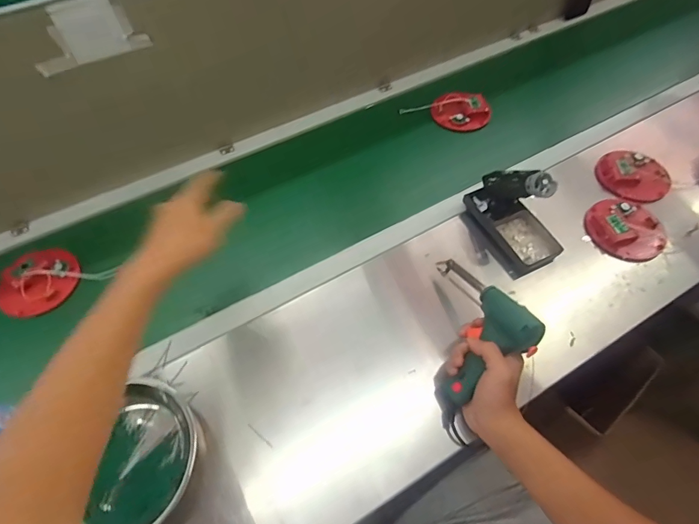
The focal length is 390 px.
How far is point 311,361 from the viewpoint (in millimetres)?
729

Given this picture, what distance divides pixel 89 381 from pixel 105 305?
0.071 m

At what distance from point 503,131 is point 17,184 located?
121.2cm

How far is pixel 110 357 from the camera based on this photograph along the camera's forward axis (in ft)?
1.161

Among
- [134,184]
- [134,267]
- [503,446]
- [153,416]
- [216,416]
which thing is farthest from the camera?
[134,184]

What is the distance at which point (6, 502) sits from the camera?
24.9 cm

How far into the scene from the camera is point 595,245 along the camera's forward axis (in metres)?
0.650

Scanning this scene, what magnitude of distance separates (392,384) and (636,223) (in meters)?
0.496

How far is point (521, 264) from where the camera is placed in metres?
0.615

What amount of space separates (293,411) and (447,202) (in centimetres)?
46.2

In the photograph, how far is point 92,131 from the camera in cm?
91.7

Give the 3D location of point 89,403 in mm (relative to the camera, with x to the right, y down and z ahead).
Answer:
(-217, 118, 323)

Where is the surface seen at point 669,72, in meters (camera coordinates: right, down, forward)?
(0.754, -0.447, 0.951)

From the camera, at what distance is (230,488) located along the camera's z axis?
0.634m

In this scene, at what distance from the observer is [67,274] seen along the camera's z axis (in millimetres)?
621

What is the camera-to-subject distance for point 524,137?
3.746 feet

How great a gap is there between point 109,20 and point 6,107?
1.447 ft

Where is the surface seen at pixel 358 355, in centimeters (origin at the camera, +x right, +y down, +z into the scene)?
(1.7, 17.2, 71.9)

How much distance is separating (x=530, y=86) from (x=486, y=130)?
0.495 feet

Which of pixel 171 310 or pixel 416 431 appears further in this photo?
pixel 171 310

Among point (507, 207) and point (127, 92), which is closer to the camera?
point (507, 207)

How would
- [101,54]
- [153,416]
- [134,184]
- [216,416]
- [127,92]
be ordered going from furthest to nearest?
[127,92] > [134,184] > [216,416] > [101,54] > [153,416]

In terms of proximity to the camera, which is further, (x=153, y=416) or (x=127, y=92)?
(x=127, y=92)
